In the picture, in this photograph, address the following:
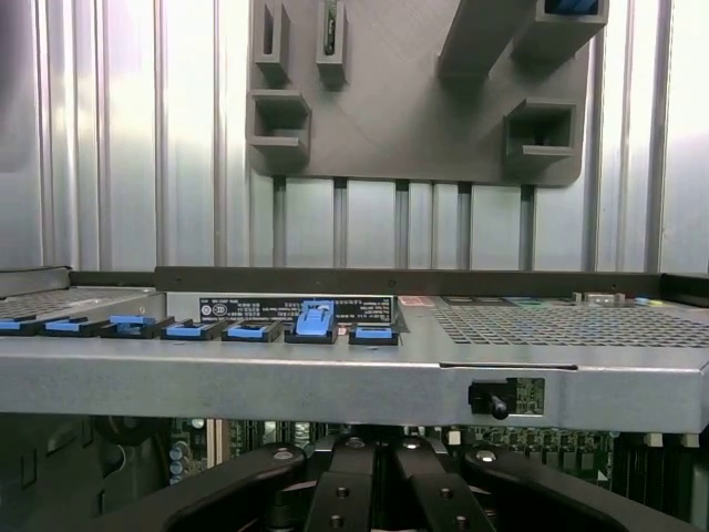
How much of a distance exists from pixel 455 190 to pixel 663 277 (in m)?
0.134

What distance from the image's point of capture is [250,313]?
0.270 m

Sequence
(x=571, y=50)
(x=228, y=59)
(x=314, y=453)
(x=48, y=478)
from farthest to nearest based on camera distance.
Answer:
(x=228, y=59), (x=571, y=50), (x=48, y=478), (x=314, y=453)

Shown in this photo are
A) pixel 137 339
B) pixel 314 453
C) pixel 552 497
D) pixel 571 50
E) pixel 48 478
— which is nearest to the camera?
pixel 552 497

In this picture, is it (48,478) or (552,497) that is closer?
(552,497)

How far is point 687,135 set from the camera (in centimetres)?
27.0

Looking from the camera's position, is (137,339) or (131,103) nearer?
(137,339)

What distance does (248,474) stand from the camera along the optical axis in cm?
9.1

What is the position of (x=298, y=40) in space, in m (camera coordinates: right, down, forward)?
(-0.034, -0.143, 0.269)

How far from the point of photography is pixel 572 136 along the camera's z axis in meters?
0.231

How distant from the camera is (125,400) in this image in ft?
0.387

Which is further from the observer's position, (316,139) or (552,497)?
(316,139)

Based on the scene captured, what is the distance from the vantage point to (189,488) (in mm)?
85

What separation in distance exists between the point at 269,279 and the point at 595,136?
0.224 m

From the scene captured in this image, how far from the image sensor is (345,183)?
11.04 inches

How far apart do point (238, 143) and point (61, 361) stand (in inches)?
7.67

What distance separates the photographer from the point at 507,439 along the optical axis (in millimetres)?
263

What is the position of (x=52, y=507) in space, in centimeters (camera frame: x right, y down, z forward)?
(-13.0, 10.2, 18.7)

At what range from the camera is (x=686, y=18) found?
267 millimetres

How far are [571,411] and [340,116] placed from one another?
218 mm

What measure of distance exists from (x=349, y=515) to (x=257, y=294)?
8.08 inches

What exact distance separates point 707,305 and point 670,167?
96 millimetres

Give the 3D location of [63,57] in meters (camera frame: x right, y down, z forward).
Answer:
(-0.189, -0.140, 0.281)
